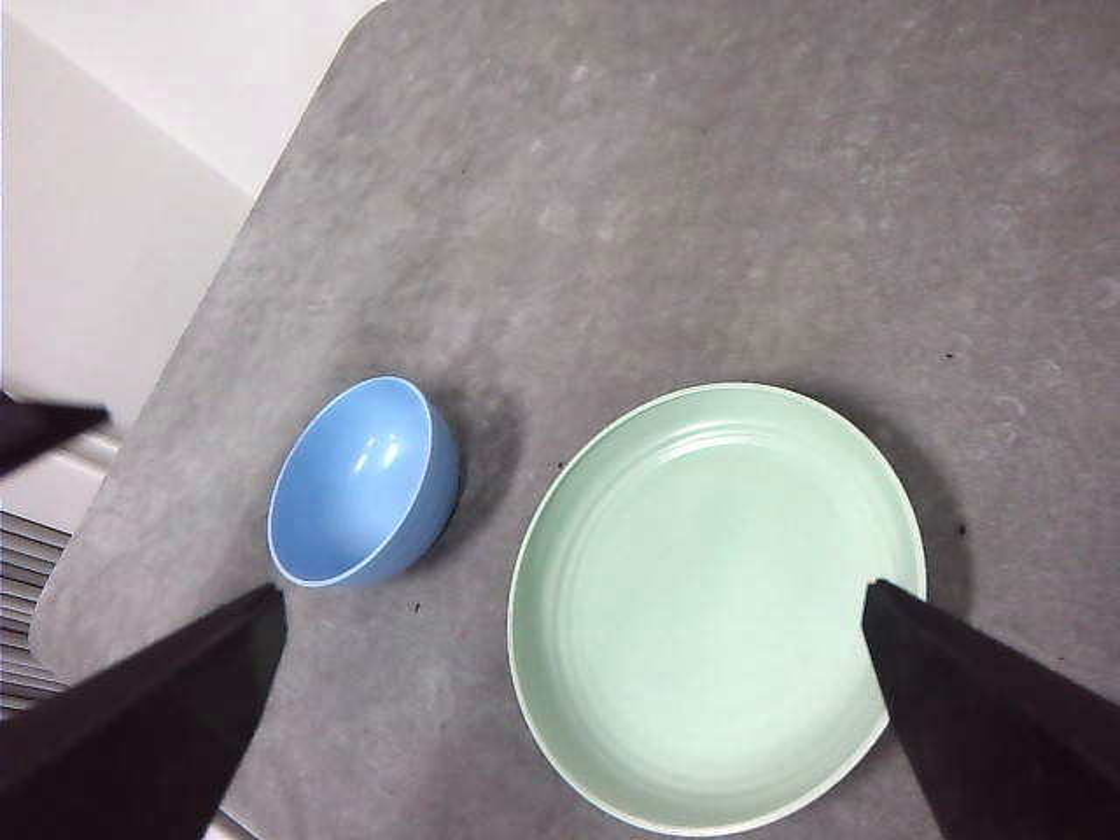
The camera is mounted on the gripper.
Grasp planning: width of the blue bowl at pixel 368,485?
12.9 cm.
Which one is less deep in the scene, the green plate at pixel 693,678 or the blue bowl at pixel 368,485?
The green plate.
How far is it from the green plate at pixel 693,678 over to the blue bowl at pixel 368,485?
26.9 cm.
